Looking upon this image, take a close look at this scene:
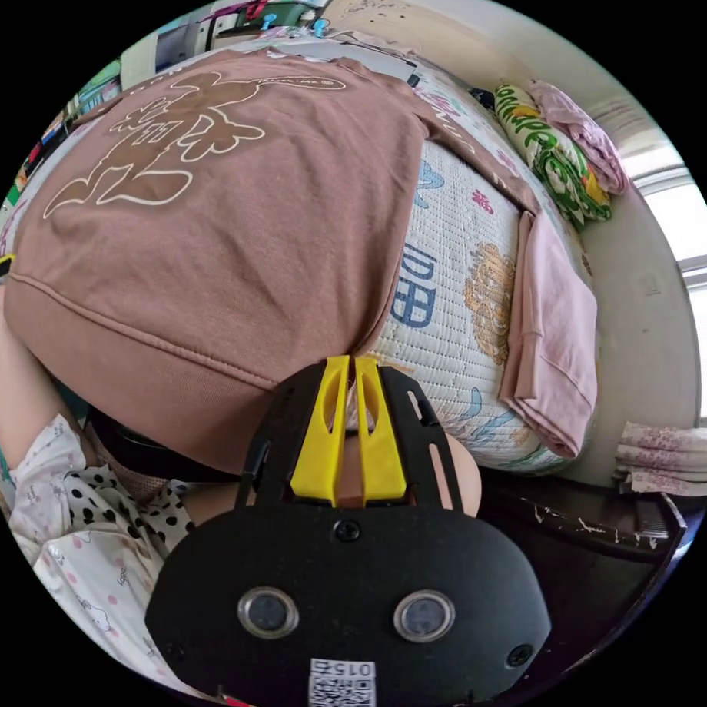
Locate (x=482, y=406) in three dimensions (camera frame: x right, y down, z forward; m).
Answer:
(0.179, 0.072, 0.262)

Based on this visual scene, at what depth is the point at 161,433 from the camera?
0.12m

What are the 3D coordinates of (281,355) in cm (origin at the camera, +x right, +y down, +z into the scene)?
(-5.6, 0.1, 16.2)

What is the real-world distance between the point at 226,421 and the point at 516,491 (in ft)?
2.24

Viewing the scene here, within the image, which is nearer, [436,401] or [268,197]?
[268,197]

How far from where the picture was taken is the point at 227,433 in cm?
14.1

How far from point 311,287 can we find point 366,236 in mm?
83

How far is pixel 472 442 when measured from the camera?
297mm

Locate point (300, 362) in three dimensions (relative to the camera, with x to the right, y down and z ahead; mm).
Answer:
(-42, 7, 168)

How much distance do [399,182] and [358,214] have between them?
0.10 meters

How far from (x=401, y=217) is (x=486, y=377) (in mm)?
229

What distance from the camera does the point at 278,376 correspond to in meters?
0.16

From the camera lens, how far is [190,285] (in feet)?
0.46

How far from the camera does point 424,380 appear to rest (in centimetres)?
23.5

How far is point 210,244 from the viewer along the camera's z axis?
0.15 metres

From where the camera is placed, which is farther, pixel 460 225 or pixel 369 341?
pixel 460 225

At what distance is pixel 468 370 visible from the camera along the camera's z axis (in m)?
0.25

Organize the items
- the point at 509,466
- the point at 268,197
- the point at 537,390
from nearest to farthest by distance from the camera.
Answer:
the point at 268,197
the point at 537,390
the point at 509,466

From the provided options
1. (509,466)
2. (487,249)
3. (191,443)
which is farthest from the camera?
(509,466)

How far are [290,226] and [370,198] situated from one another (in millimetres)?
102

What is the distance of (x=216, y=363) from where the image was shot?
141 millimetres

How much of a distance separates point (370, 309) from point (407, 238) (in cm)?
12.0

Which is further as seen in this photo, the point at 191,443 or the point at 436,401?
the point at 436,401
